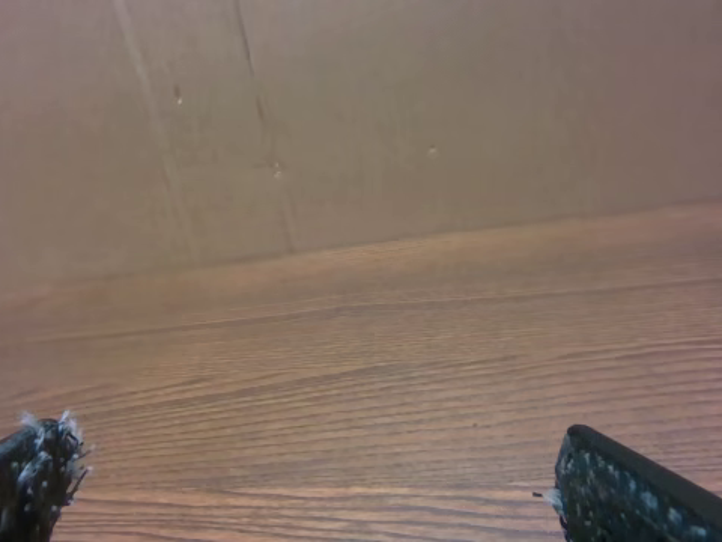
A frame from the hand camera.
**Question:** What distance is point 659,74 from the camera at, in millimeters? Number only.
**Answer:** 535

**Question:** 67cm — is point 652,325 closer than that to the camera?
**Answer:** Yes

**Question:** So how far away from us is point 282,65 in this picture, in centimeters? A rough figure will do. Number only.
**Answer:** 55

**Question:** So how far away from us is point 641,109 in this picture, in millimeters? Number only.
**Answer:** 551

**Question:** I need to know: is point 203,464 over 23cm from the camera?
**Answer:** Yes

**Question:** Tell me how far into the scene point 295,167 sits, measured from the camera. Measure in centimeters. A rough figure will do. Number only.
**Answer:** 61

